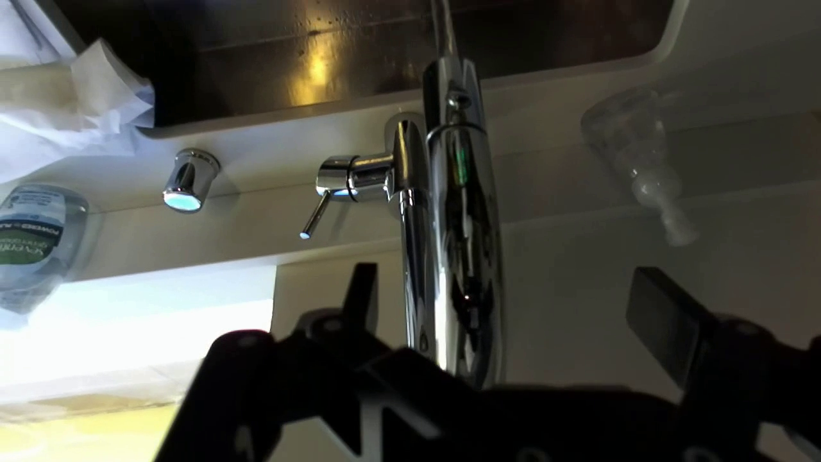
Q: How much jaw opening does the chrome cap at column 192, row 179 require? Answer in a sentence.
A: For the chrome cap at column 192, row 179, the width is 4.2 centimetres.
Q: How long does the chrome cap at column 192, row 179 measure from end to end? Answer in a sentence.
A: The maximum extent of the chrome cap at column 192, row 179 is roughly 7.3 centimetres.
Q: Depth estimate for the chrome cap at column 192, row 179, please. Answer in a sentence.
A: The chrome cap at column 192, row 179 appears at a camera distance of 51.1 centimetres.
